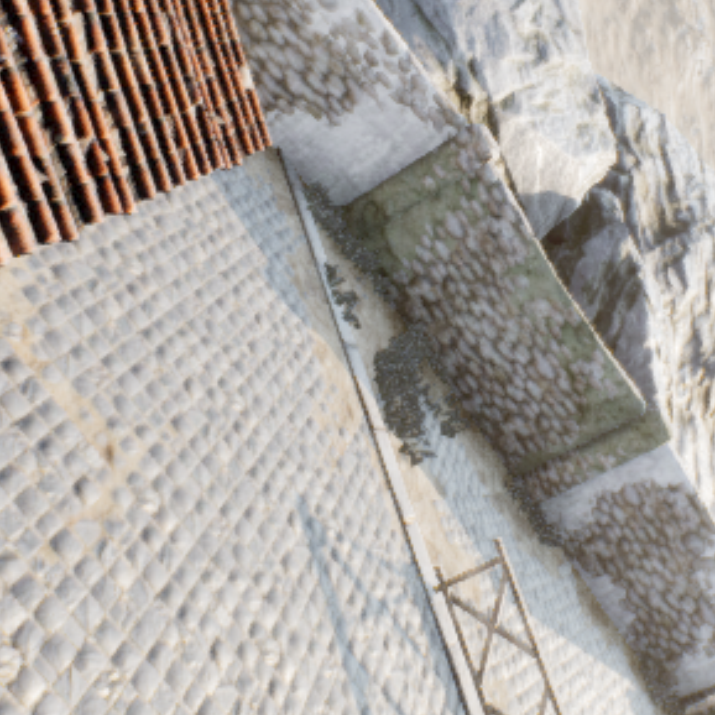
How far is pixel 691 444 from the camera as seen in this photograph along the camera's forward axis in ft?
66.9

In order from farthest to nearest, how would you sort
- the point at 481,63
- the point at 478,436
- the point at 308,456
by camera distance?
the point at 478,436 → the point at 481,63 → the point at 308,456

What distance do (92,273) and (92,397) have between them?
59.6 inches

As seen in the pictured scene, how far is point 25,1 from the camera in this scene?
4248 mm

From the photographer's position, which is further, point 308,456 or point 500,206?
point 500,206

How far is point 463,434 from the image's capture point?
15.1m

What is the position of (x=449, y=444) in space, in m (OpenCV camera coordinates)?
(1.71, 1.47, 14.35)

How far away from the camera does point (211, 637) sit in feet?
27.2

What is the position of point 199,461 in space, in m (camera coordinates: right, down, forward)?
(-1.61, 1.04, 9.18)

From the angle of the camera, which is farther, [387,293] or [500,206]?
[387,293]

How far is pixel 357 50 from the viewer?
12.8 m

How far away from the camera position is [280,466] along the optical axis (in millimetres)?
10259

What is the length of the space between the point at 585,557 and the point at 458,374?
4702 mm

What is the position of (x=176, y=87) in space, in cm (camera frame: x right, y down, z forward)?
(-119, -185, 543)

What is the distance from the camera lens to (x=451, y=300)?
48.4 ft

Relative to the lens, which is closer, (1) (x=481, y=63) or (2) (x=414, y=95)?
(2) (x=414, y=95)

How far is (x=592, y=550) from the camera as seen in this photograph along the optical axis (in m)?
16.2

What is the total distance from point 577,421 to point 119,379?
921 cm

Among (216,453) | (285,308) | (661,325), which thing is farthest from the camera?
(661,325)

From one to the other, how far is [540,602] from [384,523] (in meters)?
4.53

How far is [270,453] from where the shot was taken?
33.5ft

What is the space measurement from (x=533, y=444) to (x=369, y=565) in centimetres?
582

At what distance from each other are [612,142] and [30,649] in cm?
1564
